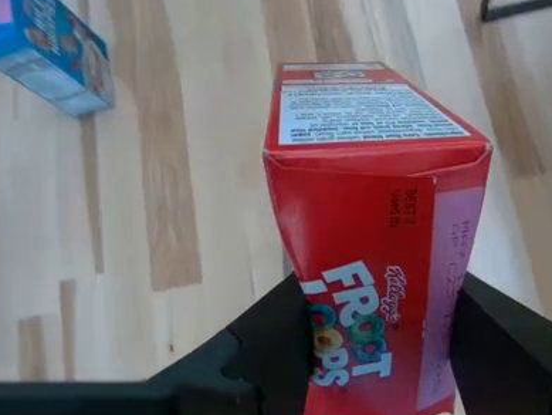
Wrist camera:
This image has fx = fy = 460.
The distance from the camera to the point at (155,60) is 18.2 in.
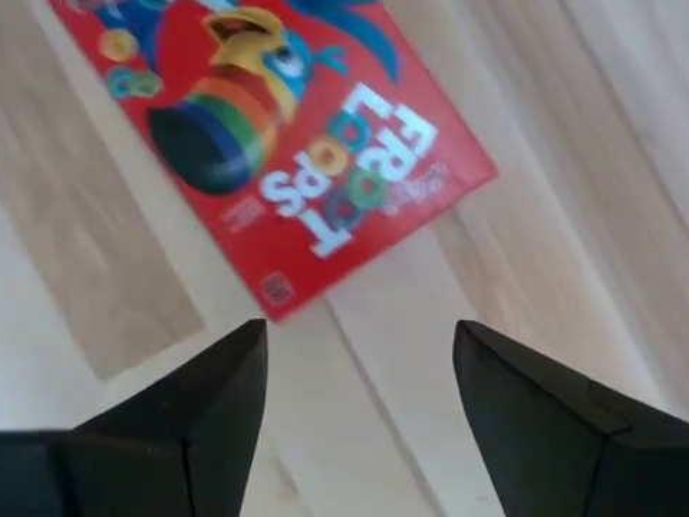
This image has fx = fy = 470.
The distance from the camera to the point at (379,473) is 6.7 in.
